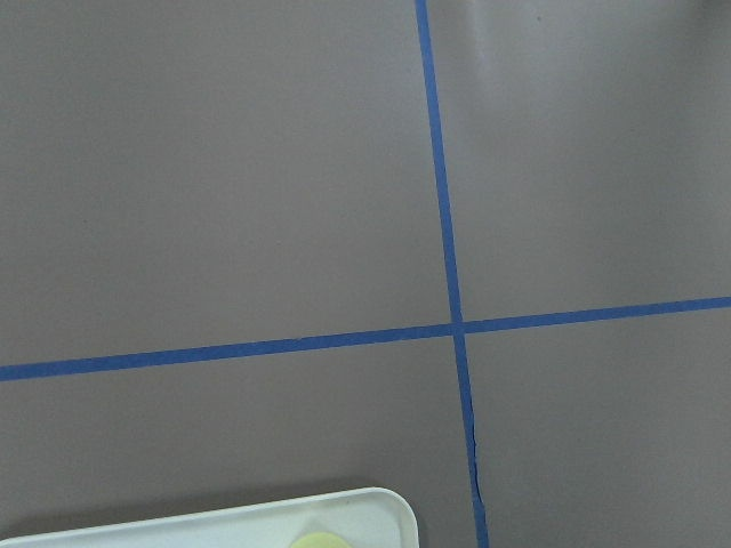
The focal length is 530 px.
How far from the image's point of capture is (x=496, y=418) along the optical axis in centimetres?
44.2

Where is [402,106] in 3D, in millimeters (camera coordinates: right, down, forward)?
(31, -147, 458)

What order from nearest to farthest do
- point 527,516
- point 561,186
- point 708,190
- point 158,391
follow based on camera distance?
point 158,391 → point 527,516 → point 561,186 → point 708,190

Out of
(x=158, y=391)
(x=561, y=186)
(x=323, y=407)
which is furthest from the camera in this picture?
(x=561, y=186)

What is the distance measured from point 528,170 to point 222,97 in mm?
271

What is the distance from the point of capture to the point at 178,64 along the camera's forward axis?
416 millimetres

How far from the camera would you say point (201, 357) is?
1.287 ft

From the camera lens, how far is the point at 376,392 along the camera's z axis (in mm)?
420

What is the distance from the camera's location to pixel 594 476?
45.6 cm

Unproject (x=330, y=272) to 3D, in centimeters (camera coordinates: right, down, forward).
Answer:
(-2.8, -0.4, 42.4)

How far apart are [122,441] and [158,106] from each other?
0.249 metres

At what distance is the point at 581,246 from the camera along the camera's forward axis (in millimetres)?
483

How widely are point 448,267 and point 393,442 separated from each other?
14.9 cm

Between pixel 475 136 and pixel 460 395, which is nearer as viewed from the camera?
pixel 460 395

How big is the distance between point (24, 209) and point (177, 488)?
0.741 ft

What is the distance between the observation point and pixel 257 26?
43.6 centimetres

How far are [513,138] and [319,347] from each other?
25.6cm

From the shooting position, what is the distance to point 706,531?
1.558 ft

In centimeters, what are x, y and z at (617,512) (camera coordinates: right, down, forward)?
(21.6, 20.3, 45.6)

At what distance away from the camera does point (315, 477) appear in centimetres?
40.1

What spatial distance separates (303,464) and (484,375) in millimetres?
164

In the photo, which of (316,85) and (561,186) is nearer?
(316,85)

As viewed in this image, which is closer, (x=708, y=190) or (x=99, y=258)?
(x=99, y=258)
